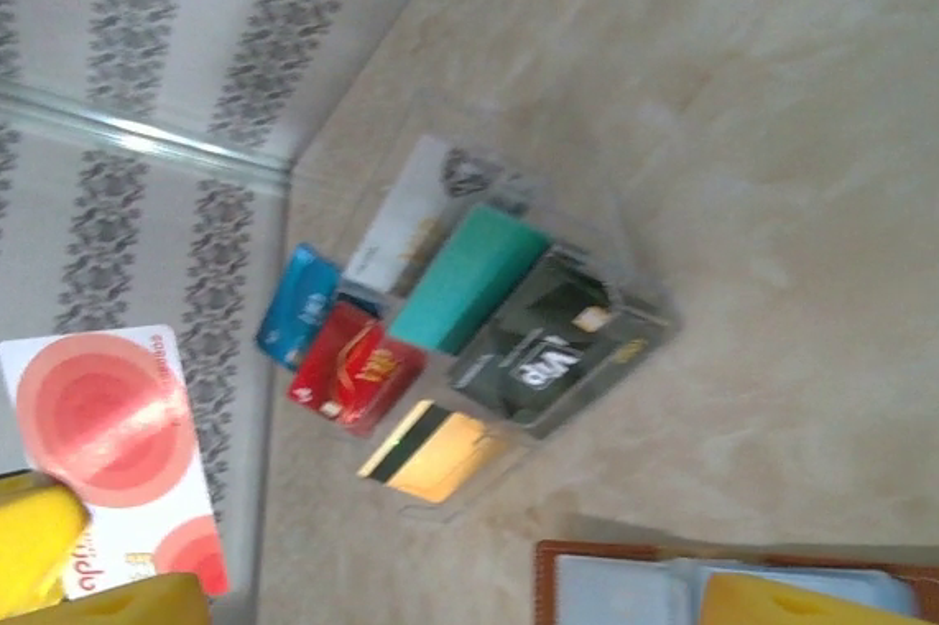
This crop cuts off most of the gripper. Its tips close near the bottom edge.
Measured at the fingertips, my distance to the pale red disc @ (106, 420) is 14 cm.
